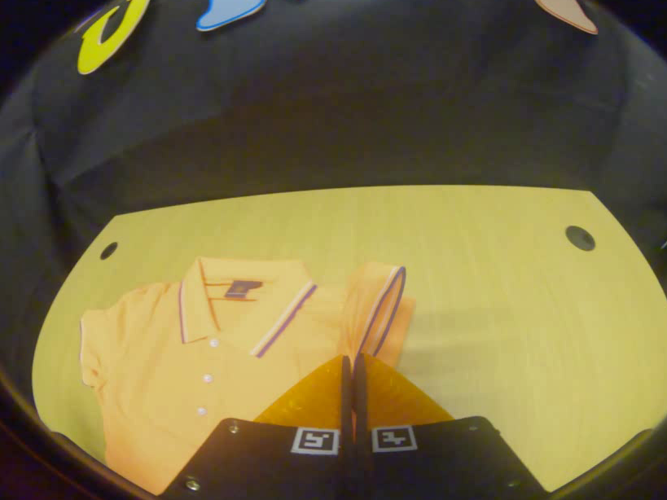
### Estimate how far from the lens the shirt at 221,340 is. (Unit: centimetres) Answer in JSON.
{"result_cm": 22.9}

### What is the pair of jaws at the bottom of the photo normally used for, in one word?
Gripping

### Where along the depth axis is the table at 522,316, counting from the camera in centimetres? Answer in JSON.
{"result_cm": 20.2}

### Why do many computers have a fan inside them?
A fan moves air over the hot parts to keep them from overheating.

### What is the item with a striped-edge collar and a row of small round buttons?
It is a short-sleeved polo shirt.

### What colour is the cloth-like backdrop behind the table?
Black or very dark grey

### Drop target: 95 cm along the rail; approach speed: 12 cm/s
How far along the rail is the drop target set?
The drop target is set at 95 cm along the rail.

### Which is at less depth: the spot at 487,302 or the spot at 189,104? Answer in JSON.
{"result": "spot at 487,302"}

